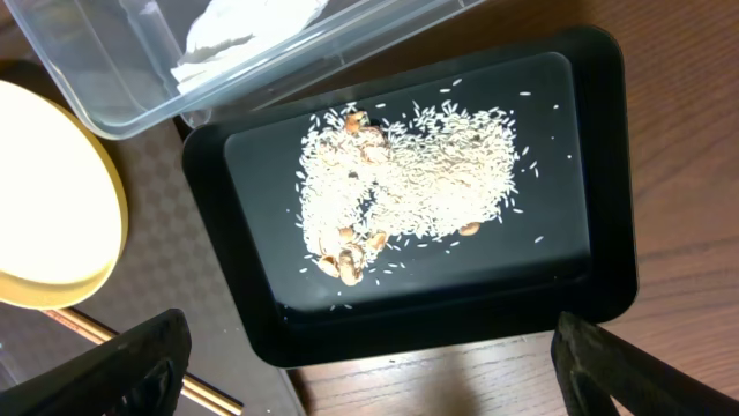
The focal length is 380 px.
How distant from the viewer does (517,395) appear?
0.320m

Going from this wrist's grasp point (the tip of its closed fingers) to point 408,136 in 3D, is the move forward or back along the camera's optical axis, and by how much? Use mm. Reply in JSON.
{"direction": "forward", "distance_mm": 167}

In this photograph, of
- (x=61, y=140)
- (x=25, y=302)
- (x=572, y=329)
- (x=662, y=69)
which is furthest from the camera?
(x=25, y=302)

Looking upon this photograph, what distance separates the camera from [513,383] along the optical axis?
316mm

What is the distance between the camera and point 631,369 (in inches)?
2.69

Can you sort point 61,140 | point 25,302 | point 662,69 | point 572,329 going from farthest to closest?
point 25,302
point 61,140
point 662,69
point 572,329

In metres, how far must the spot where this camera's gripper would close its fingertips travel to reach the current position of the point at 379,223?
0.189

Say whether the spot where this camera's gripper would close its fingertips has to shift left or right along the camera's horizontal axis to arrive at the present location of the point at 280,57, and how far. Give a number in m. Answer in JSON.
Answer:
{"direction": "left", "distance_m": 0.040}

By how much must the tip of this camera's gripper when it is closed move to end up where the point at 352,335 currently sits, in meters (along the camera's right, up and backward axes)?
(-0.010, -0.069, -0.205)

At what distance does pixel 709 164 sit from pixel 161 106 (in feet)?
1.108

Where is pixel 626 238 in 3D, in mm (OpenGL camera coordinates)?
(166, -21, -237)

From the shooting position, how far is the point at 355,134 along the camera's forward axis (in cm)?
26.4

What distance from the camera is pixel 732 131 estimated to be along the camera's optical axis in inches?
9.58

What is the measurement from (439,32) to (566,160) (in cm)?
12.2

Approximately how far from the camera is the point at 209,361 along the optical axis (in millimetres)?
338

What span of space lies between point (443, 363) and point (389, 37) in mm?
260

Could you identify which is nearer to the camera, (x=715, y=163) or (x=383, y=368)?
(x=715, y=163)

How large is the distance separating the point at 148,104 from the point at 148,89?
0.019m

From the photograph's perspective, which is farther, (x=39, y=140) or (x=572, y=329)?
(x=39, y=140)

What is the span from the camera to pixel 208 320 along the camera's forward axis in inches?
12.82

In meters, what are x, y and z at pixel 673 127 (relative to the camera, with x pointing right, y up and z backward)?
(0.204, 0.052, -0.246)

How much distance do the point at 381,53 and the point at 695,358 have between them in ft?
1.103

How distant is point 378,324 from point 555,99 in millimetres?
209

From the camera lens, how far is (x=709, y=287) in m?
0.275

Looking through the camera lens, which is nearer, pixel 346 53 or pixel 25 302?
pixel 346 53

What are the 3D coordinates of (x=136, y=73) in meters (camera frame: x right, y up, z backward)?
(-0.143, 0.083, -0.232)

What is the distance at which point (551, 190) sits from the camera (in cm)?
26.3
